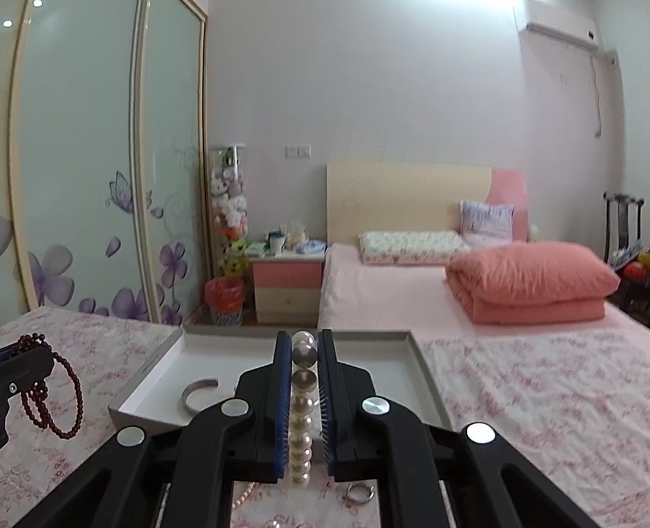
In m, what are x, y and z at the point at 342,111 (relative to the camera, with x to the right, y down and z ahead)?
(0.132, -1.035, 2.154)

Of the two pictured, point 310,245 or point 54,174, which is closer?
point 54,174

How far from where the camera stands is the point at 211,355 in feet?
1.426

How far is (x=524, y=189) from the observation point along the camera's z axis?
214.3 cm

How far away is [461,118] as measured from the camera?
211.6 cm

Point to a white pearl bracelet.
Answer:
(302, 426)

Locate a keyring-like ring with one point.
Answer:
(358,494)

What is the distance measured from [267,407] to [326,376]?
0.071ft

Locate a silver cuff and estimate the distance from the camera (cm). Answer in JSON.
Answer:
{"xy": [197, 392], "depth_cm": 35.5}

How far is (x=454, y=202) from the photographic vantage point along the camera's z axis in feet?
7.194

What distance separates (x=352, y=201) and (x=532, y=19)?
2.094 meters

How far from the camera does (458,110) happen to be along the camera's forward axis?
2103mm

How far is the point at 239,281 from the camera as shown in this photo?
218.7 cm

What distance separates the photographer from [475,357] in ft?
1.410

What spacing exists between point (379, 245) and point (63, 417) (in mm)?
1812

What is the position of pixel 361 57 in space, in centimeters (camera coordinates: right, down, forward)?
(27.4, -142.9, 204.4)

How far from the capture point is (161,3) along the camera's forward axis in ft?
4.469

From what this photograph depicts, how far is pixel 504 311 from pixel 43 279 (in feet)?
5.463

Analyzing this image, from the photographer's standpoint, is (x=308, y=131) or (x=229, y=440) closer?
(x=229, y=440)

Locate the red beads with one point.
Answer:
(52, 402)

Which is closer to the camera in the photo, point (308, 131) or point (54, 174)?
point (54, 174)
